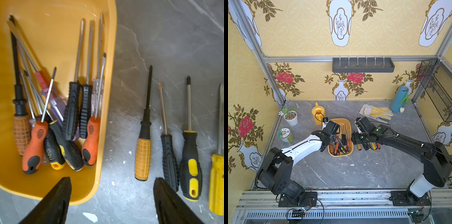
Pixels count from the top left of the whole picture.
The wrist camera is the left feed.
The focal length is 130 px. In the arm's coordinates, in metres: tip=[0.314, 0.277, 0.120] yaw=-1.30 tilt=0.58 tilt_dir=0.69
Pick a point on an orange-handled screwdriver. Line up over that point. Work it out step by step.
Orange-handled screwdriver: at (90, 143)
Where the gripper would land: (126, 150)
Offset right in the image ≈ -0.042 m
Offset up in the image ≈ 0.017 m
Image right, in the arm's axes = (cos(yaw), sin(yaw)) = (cos(-1.30), sin(-1.30)) = (0.267, -0.964)
Image up, in the arm's axes = (-sin(yaw), cos(yaw)) = (0.964, 0.267)
Move = offset right × image right + offset up × image up = -0.042 × (0.267, -0.964) + 0.017 × (0.964, 0.267) = (0.005, 0.045) m
Target = tip + move = (0.314, 0.277) + (0.005, 0.045) = (0.319, 0.322) m
Distance to move = √(0.005² + 0.045²) = 0.045 m
Already lined up (within 0.02 m)? 0.045 ≥ 0.02, so no
